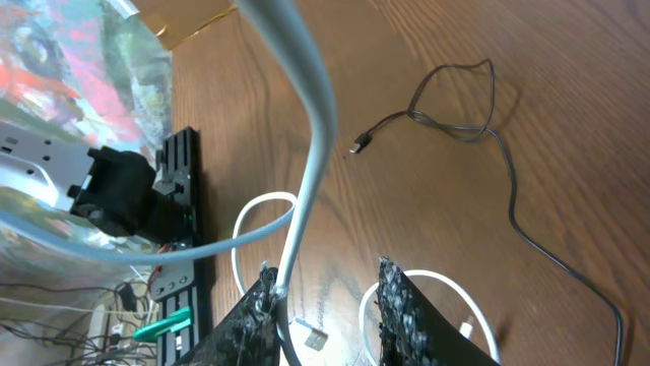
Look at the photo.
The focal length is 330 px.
Is the spot at (461,142) more than 20 cm from where the picture was taken?
(A) No
(B) Yes
(B)
Would you say the spot at (214,215) is behind the spot at (588,212), depth-wise, from the camera's view?
(A) No
(B) Yes
(B)
Which is the closer of the two, the spot at (567,289) or the spot at (365,261)?
(A) the spot at (567,289)
(B) the spot at (365,261)
(A)
How much further from the camera does the spot at (128,221) appear to be than the spot at (403,278)?
(A) 28.4 cm
(B) 61.8 cm
(A)
How far off is the spot at (214,215) from the spot at (403,278)?
(A) 120.9 cm
(B) 73.0 cm
(C) 44.0 cm
(D) 200.2 cm
(C)
Straight-line distance, the spot at (567,289) to the spot at (365,261)?
(A) 12.9 cm
(B) 18.4 cm
(C) 37.2 cm
(D) 26.2 cm
(B)
